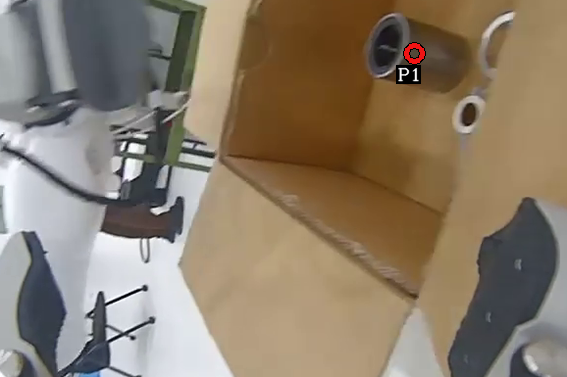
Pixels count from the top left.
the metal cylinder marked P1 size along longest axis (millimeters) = 90
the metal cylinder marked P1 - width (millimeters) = 50
